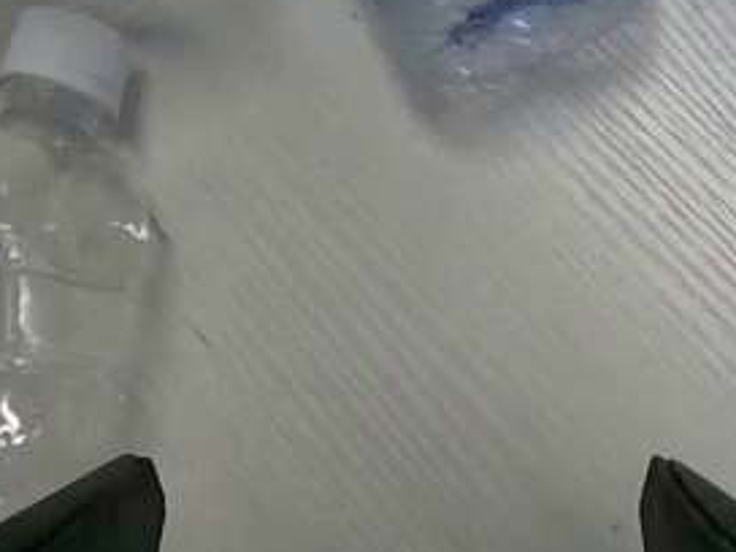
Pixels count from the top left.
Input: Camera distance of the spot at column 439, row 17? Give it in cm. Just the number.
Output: 24.0
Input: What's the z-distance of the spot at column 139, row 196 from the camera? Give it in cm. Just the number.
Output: 30.4
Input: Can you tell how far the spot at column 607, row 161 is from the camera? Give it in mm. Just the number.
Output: 272
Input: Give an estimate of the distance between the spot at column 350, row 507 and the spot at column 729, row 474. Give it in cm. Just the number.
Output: 9.9
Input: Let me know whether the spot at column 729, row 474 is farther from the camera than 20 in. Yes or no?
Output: no
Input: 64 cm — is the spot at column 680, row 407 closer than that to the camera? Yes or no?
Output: yes
